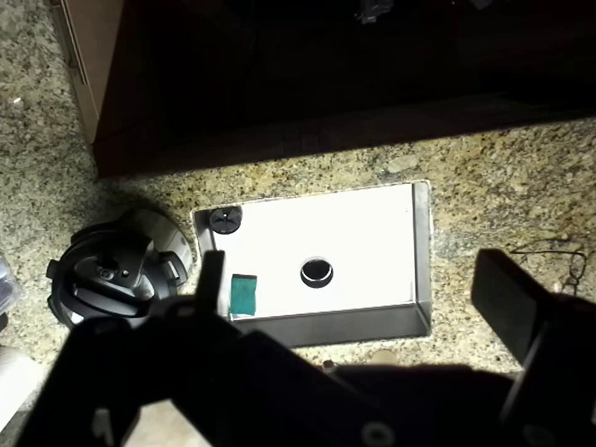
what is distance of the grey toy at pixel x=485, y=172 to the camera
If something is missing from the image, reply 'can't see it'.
can't see it
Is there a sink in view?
Yes.
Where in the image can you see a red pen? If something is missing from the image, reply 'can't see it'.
can't see it
